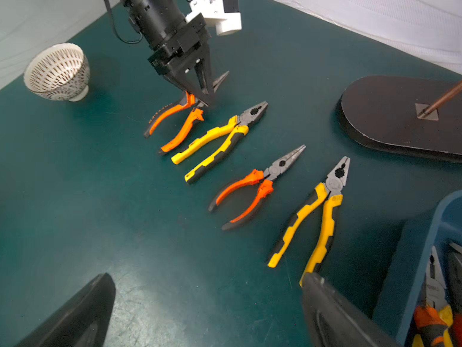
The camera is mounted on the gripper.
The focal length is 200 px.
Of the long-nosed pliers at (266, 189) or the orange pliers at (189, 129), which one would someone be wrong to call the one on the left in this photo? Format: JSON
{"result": "the long-nosed pliers"}

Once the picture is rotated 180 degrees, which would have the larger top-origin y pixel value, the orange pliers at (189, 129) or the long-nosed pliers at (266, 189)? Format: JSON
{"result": "the orange pliers"}

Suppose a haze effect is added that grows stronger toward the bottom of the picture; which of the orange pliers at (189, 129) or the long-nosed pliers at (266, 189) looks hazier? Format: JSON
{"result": "the long-nosed pliers"}

